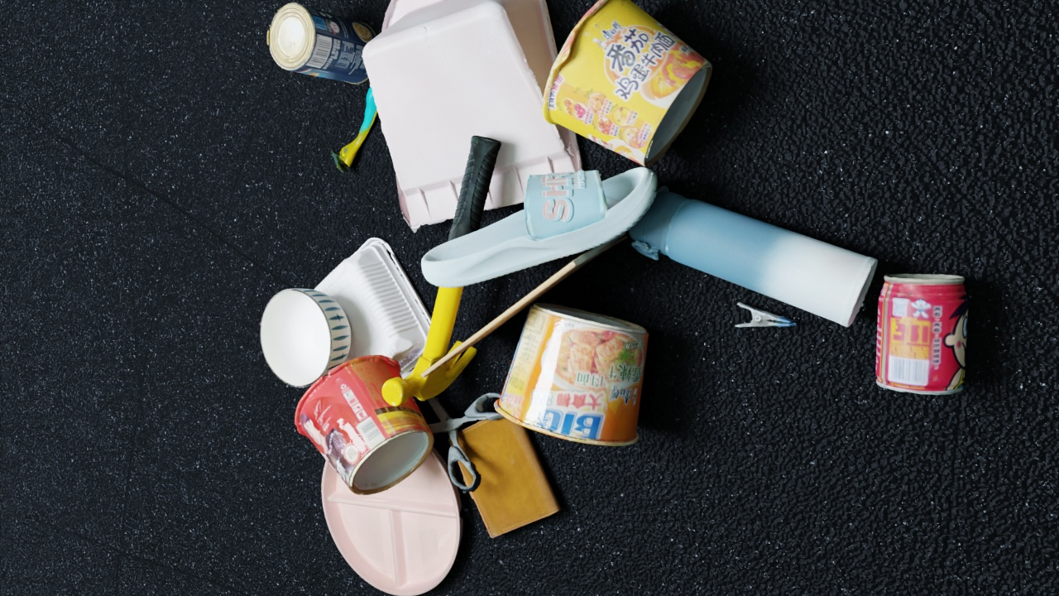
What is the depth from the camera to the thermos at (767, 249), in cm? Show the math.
Edges: (642, 218), (865, 296)
Actual span across the line of sight ≈ 21.9 cm
Span in pixels = √((865 − 642)² + (296 − 218)²) = 236 px
Focal length ≈ 760 px
Distance from the camera = focal length × actual span ÷ span in pixels = 760 × 21.9 ÷ 236 = 70.5 cm
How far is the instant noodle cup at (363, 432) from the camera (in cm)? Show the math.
Edges: (329, 370), (409, 475)
Actual span across the line of sight ≈ 15.1 cm
Span in pixels = √((409 − 329)² + (475 − 370)²) = 132 px
Distance from the camera = focal length × actual span ÷ span in pixels = 760 × 15.1 ÷ 132 = 86.9 cm
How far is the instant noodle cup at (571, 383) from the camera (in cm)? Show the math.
Edges: (494, 403), (637, 435)
Actual span across the line of sight ≈ 14.7 cm
Span in pixels = √((637 − 494)² + (435 − 403)²) = 147 px
Distance from the camera = focal length × actual span ÷ span in pixels = 760 × 14.7 ÷ 147 = 76.0 cm
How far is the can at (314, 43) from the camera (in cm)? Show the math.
Edges: (267, 31), (362, 53)
Actual span across the line of sight ≈ 11.6 cm
Span in pixels = √((362 − 267)² + (53 − 31)²) = 98 px
Distance from the camera = focal length × actual span ÷ span in pixels = 760 × 11.6 ÷ 98 = 90.0 cm
